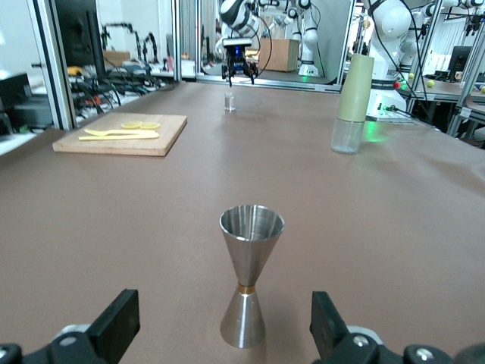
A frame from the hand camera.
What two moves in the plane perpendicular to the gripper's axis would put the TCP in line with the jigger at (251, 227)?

Right by 16 mm / up by 22 mm.

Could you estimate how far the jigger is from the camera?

Approximately 233 mm.

